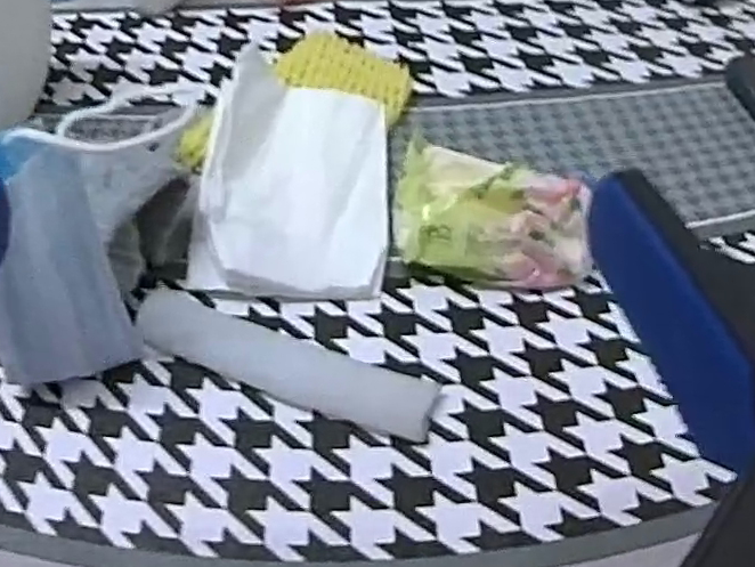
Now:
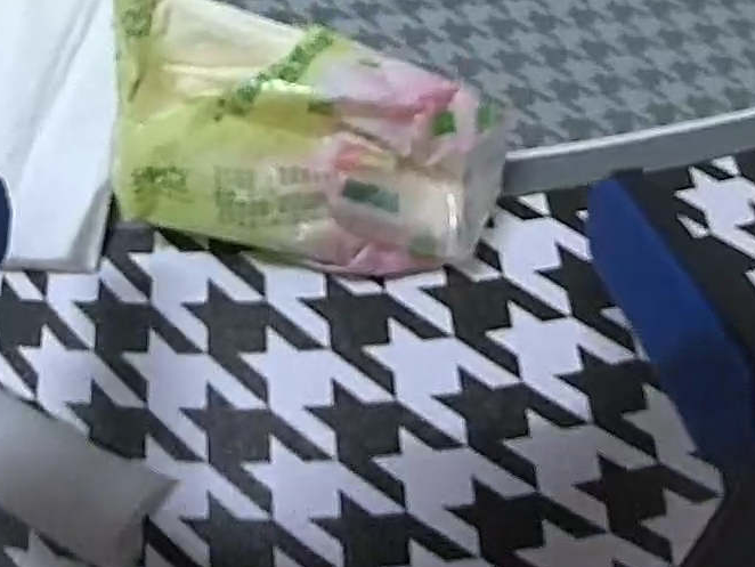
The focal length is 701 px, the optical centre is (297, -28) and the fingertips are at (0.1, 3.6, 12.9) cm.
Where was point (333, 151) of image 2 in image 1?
[520, 221]
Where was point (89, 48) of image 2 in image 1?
[362, 182]
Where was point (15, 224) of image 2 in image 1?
[332, 271]
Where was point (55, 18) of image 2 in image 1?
[340, 164]
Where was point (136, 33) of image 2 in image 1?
[416, 163]
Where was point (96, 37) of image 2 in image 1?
[365, 176]
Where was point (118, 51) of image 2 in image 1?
[404, 173]
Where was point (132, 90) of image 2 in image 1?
[411, 194]
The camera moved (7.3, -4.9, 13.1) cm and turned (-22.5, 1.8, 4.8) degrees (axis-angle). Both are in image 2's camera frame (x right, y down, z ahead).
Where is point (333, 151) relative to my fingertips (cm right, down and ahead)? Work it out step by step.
In image 1: (520, 221)
Lens distortion: too large to triangulate
Depth ≈ 12.6 cm
Right of the camera = (x - centre x) · depth / focal length = (333 - 297) · 12.6 / 701 = 0.6 cm
Down from the camera = (y - centre y) · depth / focal length = (151 - (-28)) · 12.6 / 701 = 3.2 cm
Offset = (right, down, depth) - fingertips = (0.6, 3.2, 12.6) - (0.1, 3.6, 12.9) = (0.5, -0.4, -0.3) cm
Between the fingers? yes
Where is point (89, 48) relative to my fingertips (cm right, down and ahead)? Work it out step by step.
In image 1: (362, 182)
Lens distortion: small
With the camera's turn undone = (362, 182) rotated by (22.5, -1.8, -4.8) degrees = (343, -104)
Parallax in x = 343 - 89 = 254 px
Pixels from centre = 343 - 297 = 46 px
Depth = (focal length · move right - pixels from centre · move ahead) / parallax = (701 · 7.3 - 46 · 13.1) / 254 = (5117.3 - 602.6) / 254 = 4514.7 / 254 = 17.8 cm
Right of the camera ≈ -5.5 cm
Down from the camera ≈ 2.0 cm
Offset = (right, down, depth) - fingertips = (-5.5, 2.0, 17.8) - (0.1, 3.6, 12.9) = (-5.6, -1.6, 4.9) cm
Between the fingers? no
